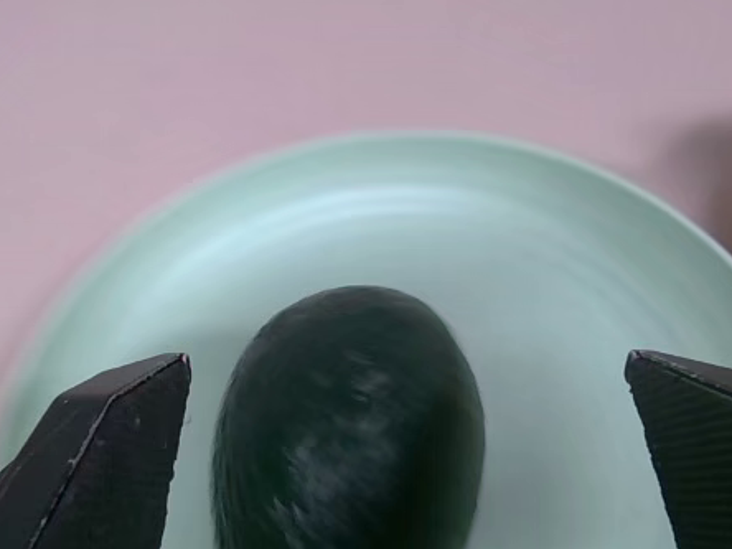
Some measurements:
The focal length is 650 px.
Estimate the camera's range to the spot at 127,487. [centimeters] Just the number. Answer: 7.4
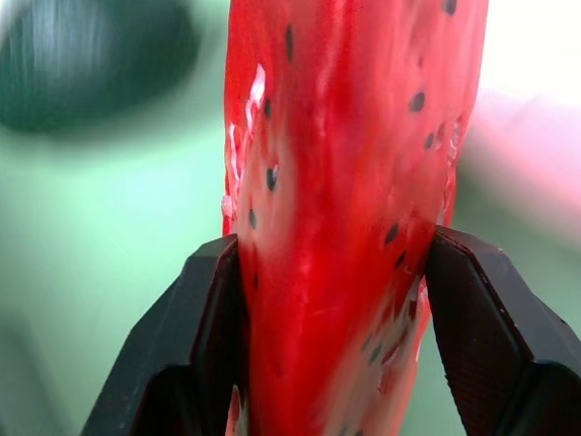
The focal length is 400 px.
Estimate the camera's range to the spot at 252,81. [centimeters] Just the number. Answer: 7.3
